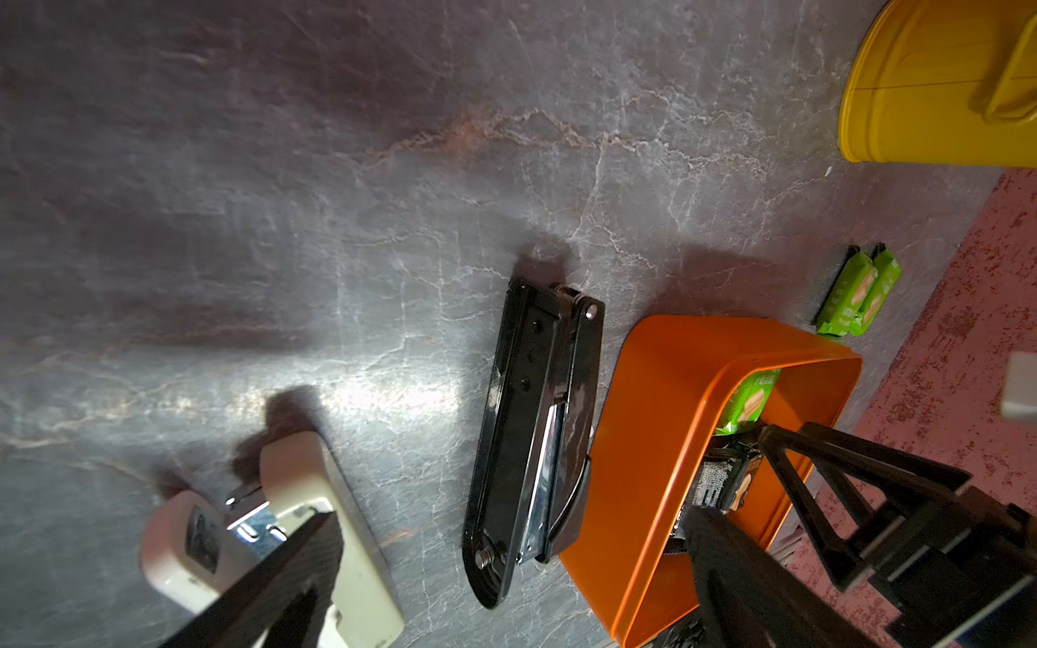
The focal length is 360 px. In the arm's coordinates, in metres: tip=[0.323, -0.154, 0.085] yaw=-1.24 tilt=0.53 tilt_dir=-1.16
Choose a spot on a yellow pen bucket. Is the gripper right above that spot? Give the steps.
Yellow pen bucket: pixel (942, 83)
Spot straight below the gripper: (426, 384)
Error right in the picture ≈ 0.278 m
Error up in the picture ≈ 0.112 m
Picture right, in the arm's axes = (cos(yaw), sin(yaw)) = (cos(-1.24), sin(-1.24)) = (0.325, -0.946)
Picture up, in the arm's axes = (-sin(yaw), cos(yaw)) = (0.946, 0.325)
Move = error right * picture right + error up * picture up = 0.278 * (0.325, -0.946) + 0.112 * (0.946, 0.325) = (0.196, -0.227) m
Goal = tip + move = (0.323, -0.154) + (0.196, -0.227) = (0.519, -0.381) m
Distance to move = sqrt(0.196^2 + (-0.227)^2) = 0.300 m
Lined up (within 0.02 m)? 0.300 >= 0.02, so no
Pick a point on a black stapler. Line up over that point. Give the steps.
Black stapler: pixel (539, 426)
Spot straight below the gripper: (426, 384)
Error right in the picture ≈ 0.038 m
Error up in the picture ≈ -0.017 m
Picture right, in the arm's axes = (cos(yaw), sin(yaw)) = (cos(-1.24), sin(-1.24)) = (0.325, -0.946)
Picture up, in the arm's axes = (-sin(yaw), cos(yaw)) = (0.946, 0.325)
Move = error right * picture right + error up * picture up = 0.038 * (0.325, -0.946) + (-0.017) * (0.946, 0.325) = (-0.004, -0.041) m
Goal = tip + move = (0.323, -0.154) + (-0.004, -0.041) = (0.319, -0.195) m
Distance to move = sqrt((-0.004)^2 + (-0.041)^2) = 0.041 m
Lined up before moving (within 0.02 m)? 0.041 >= 0.02, so no
